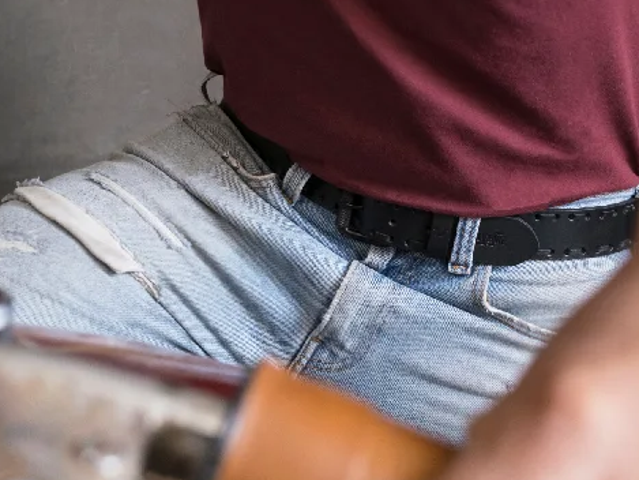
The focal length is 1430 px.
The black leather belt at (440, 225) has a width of 0.033 m.
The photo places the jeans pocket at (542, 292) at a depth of 1.109 m.
